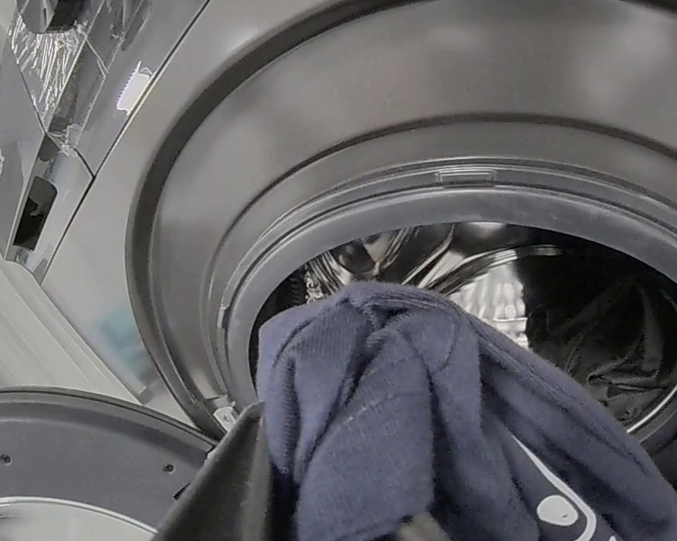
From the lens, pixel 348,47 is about 13cm away.
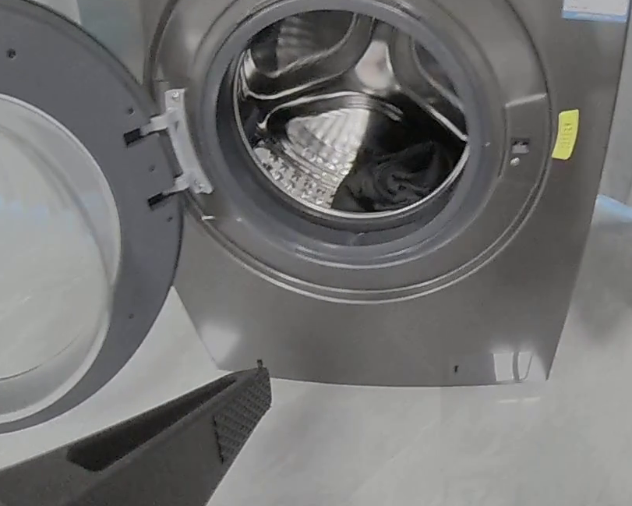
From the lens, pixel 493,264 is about 47cm away.
